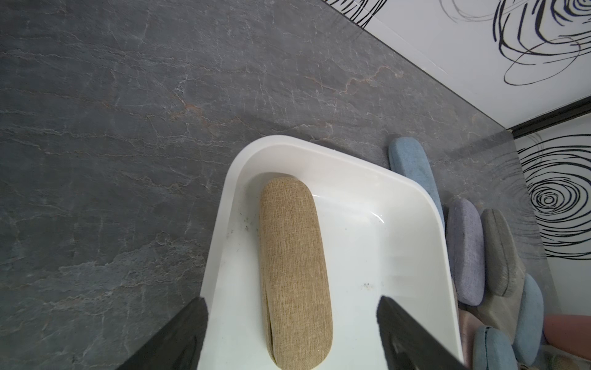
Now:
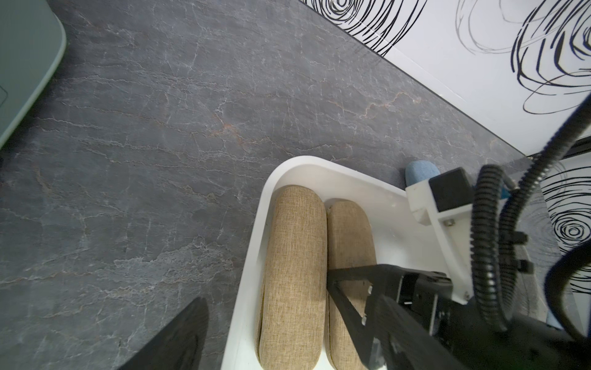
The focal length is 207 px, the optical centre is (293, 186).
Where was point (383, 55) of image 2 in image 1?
[364, 27]
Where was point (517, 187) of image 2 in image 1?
moved
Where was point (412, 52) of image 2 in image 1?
[393, 23]
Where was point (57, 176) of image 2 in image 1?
out of view
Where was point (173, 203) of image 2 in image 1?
[129, 198]
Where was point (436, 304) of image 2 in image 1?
moved
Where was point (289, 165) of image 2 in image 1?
[257, 146]
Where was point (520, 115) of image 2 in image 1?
[501, 86]
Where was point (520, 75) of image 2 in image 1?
[501, 44]
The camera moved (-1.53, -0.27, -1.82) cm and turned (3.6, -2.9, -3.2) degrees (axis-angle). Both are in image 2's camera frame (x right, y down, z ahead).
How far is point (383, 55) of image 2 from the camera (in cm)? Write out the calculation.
Same point in image 1: (364, 27)
Lens distortion: small, but non-square pixels can throw off triangulation
Depth by eye ≈ 47.7 cm
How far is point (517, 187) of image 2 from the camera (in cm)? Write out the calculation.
Same point in image 1: it moved, so can't triangulate
Depth by eye ≈ 11.3 cm
